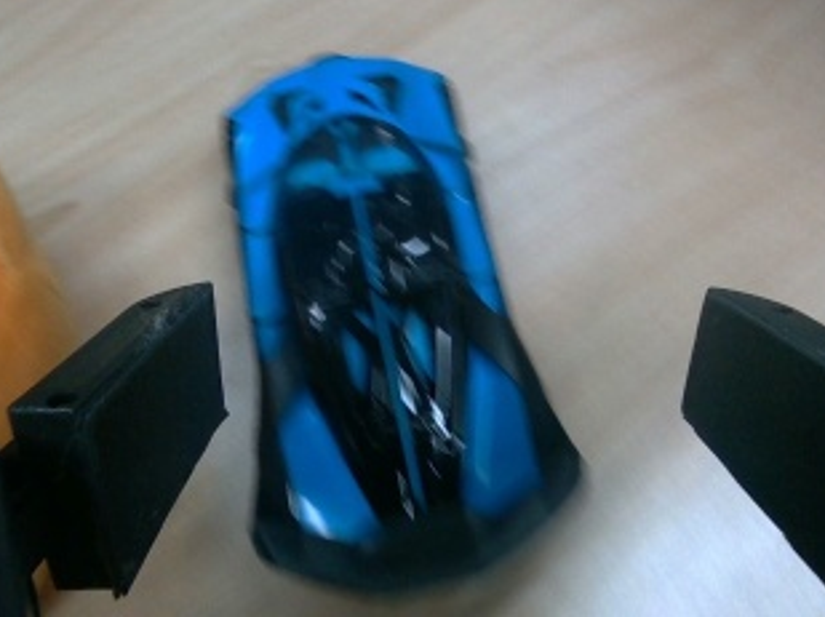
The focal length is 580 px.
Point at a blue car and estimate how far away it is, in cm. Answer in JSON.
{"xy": [423, 463], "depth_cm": 12.4}
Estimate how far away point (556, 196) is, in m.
0.177
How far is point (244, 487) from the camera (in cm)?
14.9
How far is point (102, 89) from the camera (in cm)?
20.0
